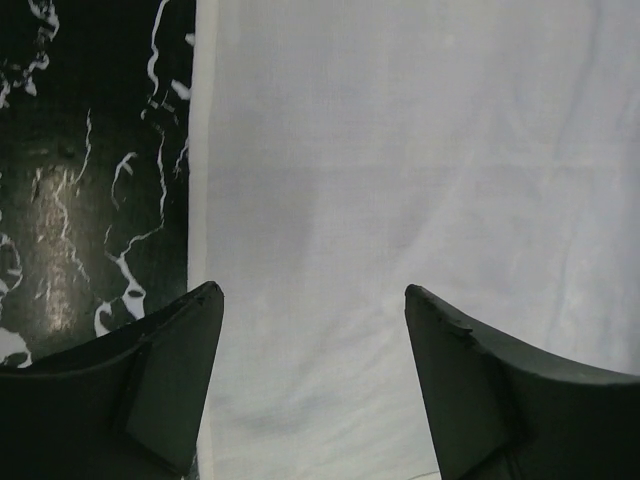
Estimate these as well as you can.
distance from camera to the spot at (207,313) ... 5 in
distance camera to the spot at (160,436) ... 4 in
farther object (the spot at (163,74) | the spot at (358,56)) ... the spot at (358,56)
depth of the spot at (134,289) ... 8 in
